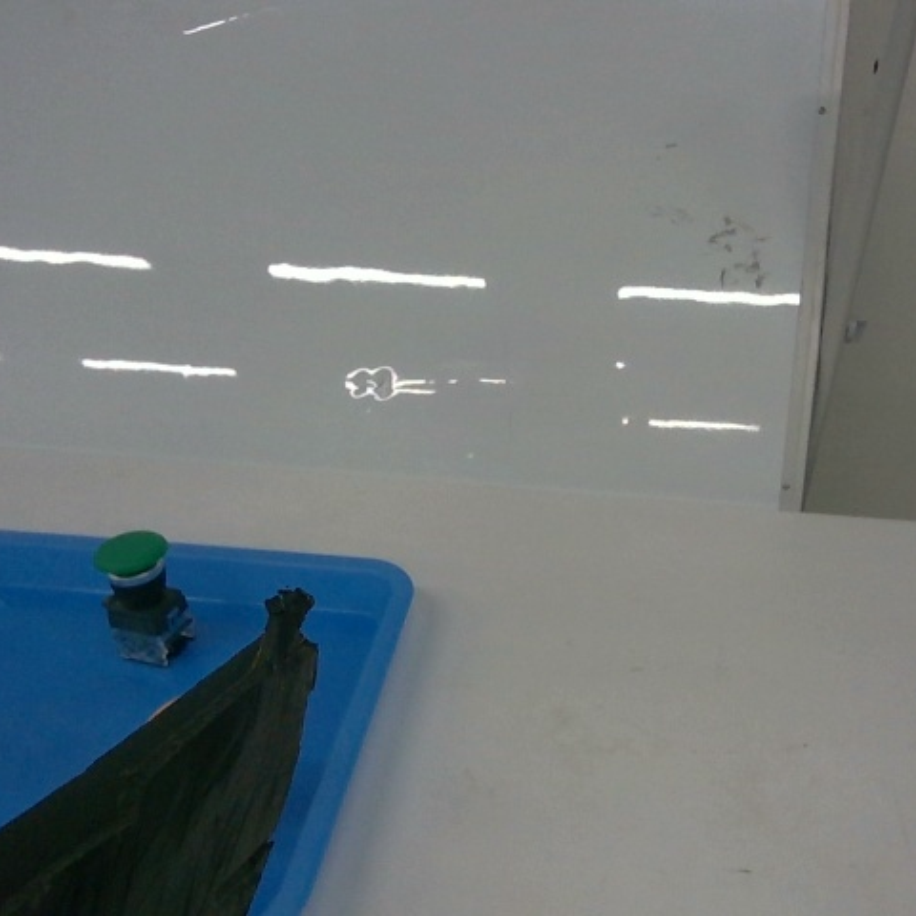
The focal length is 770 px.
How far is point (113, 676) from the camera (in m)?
0.440
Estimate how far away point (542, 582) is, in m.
0.541
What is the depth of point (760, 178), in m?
0.620
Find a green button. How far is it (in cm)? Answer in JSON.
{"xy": [126, 554], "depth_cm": 42.1}
